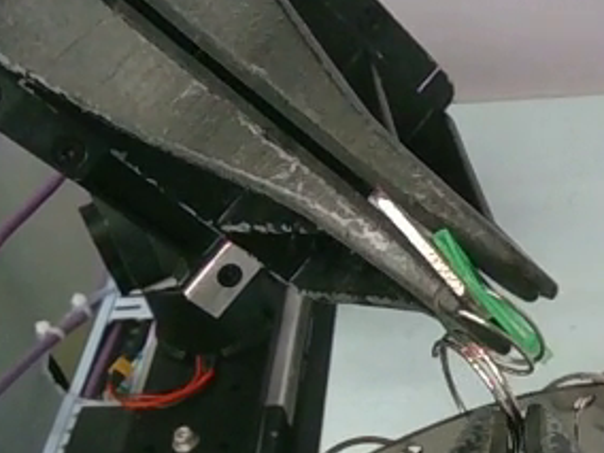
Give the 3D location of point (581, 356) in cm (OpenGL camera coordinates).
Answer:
(16.0, -7.4, -50.6)

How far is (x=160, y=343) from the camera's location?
56.5 cm

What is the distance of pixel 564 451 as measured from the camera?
0.373 ft

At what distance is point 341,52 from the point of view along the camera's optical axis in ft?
0.642

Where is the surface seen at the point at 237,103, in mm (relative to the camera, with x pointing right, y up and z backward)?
(-10, 20, -163)

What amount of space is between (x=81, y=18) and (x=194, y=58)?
1.9 cm

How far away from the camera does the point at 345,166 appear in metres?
0.160

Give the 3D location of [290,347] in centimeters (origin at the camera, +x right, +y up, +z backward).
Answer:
(-0.5, -7.1, -55.0)

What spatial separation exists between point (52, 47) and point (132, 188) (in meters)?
0.045

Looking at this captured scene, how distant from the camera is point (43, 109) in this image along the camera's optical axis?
193 mm

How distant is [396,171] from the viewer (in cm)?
15.3

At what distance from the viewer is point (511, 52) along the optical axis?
0.771 metres

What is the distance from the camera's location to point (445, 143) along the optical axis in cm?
19.9

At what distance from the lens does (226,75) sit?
6.49 inches

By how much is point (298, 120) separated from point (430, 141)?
0.166 ft

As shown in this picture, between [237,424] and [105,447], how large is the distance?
0.243 ft

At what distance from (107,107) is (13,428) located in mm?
432

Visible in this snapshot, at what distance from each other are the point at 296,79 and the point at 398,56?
0.176 feet
